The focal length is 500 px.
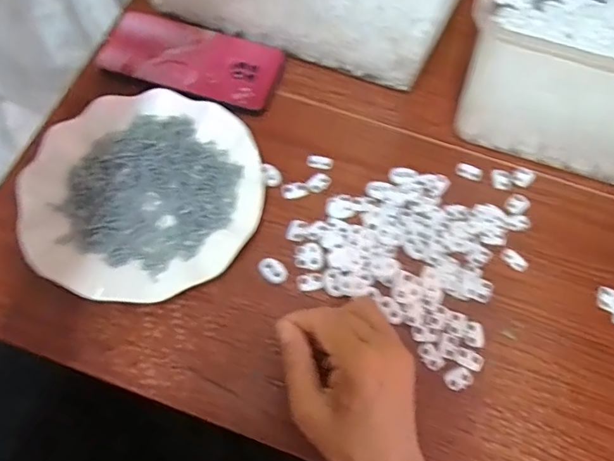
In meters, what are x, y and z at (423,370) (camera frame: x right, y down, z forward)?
(0.087, 0.104, 0.372)

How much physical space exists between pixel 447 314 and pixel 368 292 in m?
0.063

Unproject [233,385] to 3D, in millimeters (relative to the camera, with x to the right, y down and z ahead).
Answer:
(-55, 115, 369)

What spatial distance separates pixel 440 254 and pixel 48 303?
0.313 meters

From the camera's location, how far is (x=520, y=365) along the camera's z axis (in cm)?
37.7

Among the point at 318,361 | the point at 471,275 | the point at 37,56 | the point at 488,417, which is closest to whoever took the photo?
the point at 318,361

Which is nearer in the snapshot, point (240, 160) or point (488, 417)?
point (488, 417)

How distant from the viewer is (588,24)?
49.0cm

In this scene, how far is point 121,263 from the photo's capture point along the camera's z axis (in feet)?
1.252

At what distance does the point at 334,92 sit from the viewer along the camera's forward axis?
1.571ft

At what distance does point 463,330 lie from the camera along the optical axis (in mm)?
383

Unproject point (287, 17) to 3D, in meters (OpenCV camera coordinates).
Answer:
(-0.018, -0.200, 0.469)

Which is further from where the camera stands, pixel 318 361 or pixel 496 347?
pixel 496 347

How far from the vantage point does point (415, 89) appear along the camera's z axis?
18.64 inches

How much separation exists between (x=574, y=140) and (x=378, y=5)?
0.217m

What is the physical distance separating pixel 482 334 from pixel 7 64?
67.6 cm

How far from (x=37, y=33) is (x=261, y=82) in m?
0.411

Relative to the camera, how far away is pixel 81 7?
723 mm

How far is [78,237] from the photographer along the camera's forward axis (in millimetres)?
384

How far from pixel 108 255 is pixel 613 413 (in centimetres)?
39.5

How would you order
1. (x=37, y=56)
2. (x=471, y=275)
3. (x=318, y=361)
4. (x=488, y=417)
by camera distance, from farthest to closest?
(x=37, y=56) > (x=471, y=275) > (x=488, y=417) > (x=318, y=361)

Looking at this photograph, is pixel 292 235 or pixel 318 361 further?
pixel 292 235

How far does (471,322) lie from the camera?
387 millimetres
